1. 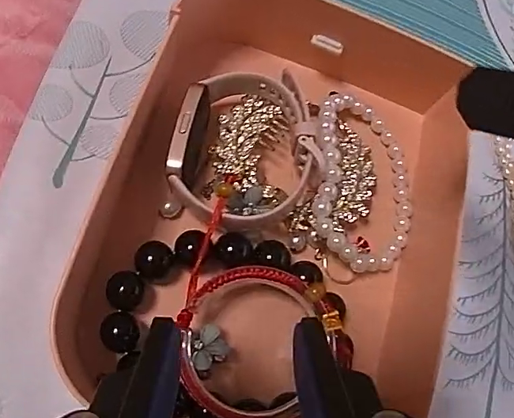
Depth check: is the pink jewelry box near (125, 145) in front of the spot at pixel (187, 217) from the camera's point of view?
Yes
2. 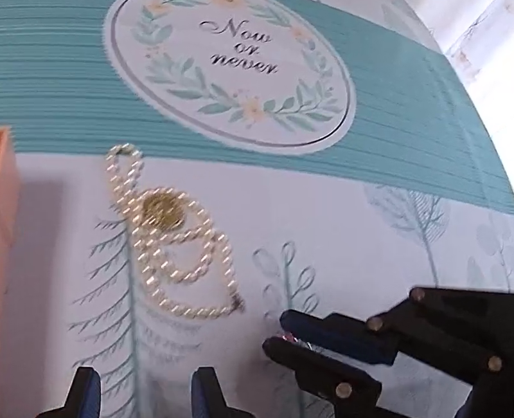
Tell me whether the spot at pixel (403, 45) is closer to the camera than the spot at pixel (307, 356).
No
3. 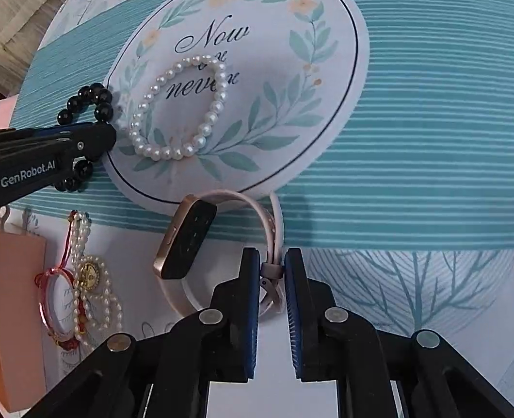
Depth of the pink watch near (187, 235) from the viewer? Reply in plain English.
It's roughly 5.8 inches from the lens.
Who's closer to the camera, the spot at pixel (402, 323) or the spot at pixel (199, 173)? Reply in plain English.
I'd say the spot at pixel (402, 323).
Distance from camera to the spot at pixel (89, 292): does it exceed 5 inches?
Yes
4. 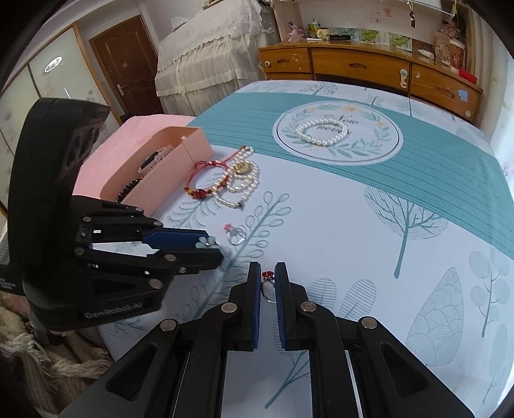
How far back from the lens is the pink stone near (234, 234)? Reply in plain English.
About 7.6 inches from the camera.
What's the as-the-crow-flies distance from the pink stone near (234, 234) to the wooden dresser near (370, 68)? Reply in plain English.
I'd say 38.4 inches.
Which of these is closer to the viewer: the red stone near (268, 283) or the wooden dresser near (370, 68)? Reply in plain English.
Should be the red stone.
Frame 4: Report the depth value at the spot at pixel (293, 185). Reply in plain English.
8.4 inches, roughly.
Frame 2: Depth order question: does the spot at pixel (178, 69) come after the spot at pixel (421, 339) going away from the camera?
Yes
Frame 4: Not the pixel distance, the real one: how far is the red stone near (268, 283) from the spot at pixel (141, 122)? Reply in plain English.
The distance is about 60.0 inches.
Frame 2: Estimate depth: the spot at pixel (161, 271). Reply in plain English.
Depth: 7.5 inches.
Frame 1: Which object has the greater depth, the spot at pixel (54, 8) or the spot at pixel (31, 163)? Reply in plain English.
The spot at pixel (54, 8) is further.
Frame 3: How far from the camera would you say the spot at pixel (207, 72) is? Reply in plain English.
Approximately 7.1 inches.
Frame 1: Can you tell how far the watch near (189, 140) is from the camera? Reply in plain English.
The depth is 7.3 inches.
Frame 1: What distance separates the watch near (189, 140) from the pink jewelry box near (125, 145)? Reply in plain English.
1.1 inches or so.
